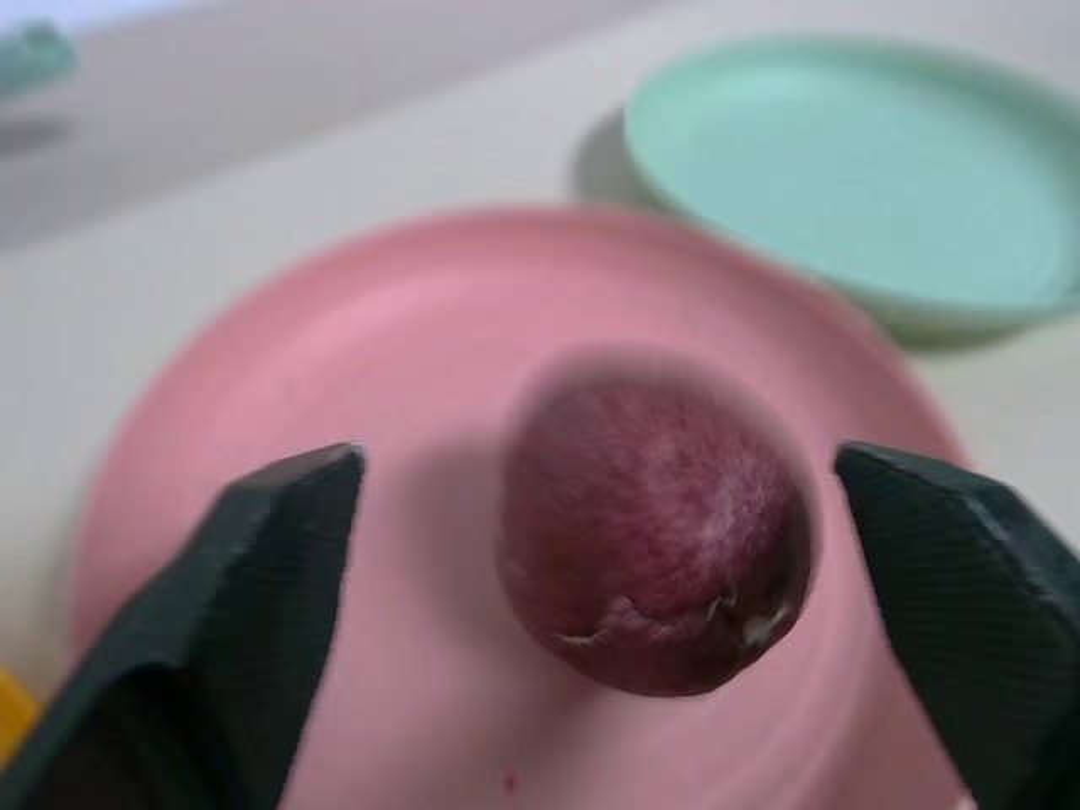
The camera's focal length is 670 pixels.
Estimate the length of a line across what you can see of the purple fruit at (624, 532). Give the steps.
Physical size ≈ 5.1 cm
Opposite edges: (502, 521), (812, 550)
Size in the image = √((812 - 502)² + (550 - 521)²) = 311 px
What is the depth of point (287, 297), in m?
0.202
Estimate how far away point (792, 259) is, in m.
0.227
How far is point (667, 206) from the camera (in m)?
0.248
